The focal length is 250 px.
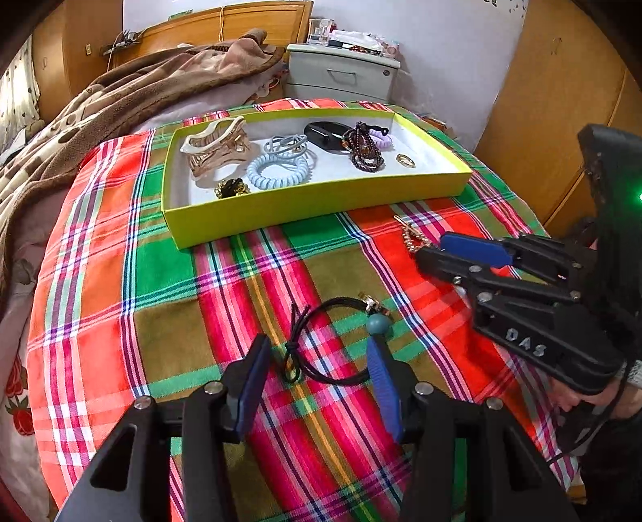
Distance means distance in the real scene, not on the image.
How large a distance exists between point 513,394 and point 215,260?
0.717 feet

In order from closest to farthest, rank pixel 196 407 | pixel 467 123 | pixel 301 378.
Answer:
pixel 196 407 < pixel 301 378 < pixel 467 123

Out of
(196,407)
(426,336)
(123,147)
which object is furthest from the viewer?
(123,147)

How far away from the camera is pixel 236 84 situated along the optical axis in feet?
1.737

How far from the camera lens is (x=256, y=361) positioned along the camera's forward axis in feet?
0.301

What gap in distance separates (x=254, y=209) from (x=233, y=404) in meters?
0.117

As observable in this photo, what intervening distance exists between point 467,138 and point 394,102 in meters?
0.527

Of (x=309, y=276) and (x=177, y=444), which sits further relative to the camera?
(x=309, y=276)

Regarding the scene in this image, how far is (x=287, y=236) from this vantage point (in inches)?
6.68

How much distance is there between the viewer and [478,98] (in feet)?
3.091

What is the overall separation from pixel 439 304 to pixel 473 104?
1.438 meters

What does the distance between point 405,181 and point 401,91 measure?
3.557 feet

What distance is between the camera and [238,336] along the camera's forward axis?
4.85 inches

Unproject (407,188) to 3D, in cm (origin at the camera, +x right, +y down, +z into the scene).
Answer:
(7.3, -6.1, 19.6)

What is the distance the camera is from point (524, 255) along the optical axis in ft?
0.429

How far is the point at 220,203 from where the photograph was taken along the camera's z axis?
137 mm

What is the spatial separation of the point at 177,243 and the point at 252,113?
17.4 cm

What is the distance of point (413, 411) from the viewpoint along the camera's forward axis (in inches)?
2.63

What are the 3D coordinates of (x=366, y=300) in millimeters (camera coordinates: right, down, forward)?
(25, 22, 137)

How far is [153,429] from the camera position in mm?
51

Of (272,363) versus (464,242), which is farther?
(464,242)

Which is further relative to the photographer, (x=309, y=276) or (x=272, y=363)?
(x=309, y=276)

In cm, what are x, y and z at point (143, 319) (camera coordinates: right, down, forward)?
(-10.3, 3.2, 11.5)
